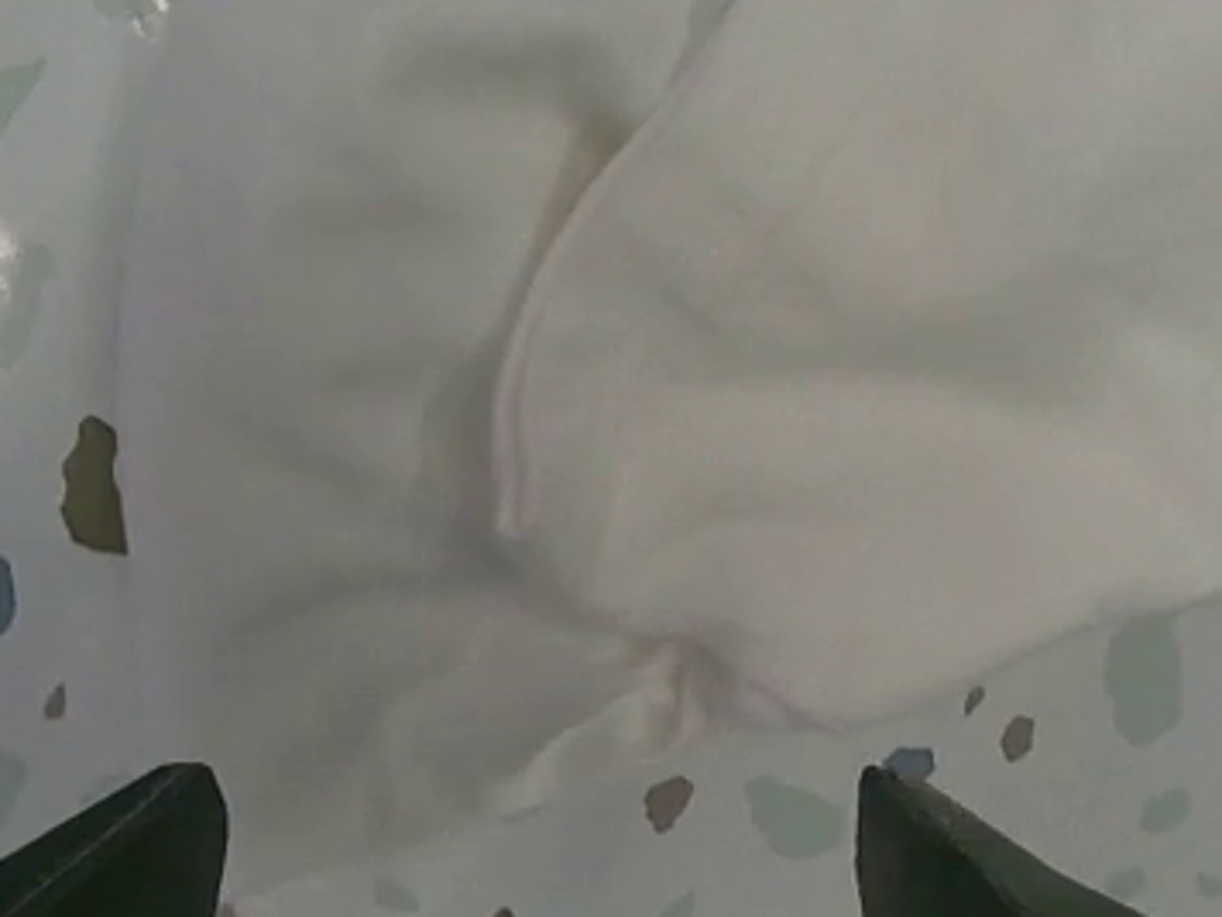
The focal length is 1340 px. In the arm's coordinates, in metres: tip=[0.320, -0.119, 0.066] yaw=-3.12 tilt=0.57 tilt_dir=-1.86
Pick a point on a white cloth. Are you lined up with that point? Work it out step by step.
White cloth: pixel (849, 396)
Spot straight below the gripper: (476, 621)
Gap right in the picture ≈ 0.054 m
Gap up in the picture ≈ 0.035 m
Picture right, in the arm's axes = (cos(yaw), sin(yaw)) = (cos(-3.12), sin(-3.12)) = (-1.000, -0.022)
Picture up, in the arm's axes = (-sin(yaw), cos(yaw)) = (0.022, -1.000)
Move = gap right × picture right + gap up × picture up = 0.054 × (-1.000, -0.022) + 0.035 × (0.022, -1.000) = (-0.053, -0.036) m
Target = tip + move = (0.320, -0.119) + (-0.053, -0.036) = (0.267, -0.155) m
Distance to move = √((-0.053)² + (-0.036)²) = 0.064 m
Lined up (within 0.02 m)? 0.064 ≥ 0.02, so no
